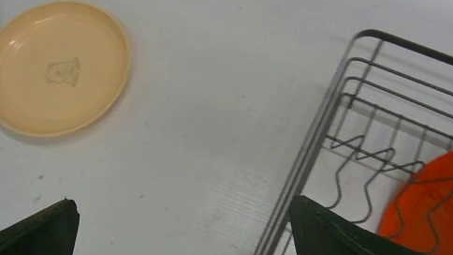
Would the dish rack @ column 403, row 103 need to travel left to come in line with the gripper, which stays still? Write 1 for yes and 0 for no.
1
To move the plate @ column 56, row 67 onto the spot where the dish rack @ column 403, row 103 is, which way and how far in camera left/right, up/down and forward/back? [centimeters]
44 cm to the right; 5 cm down; 4 cm back
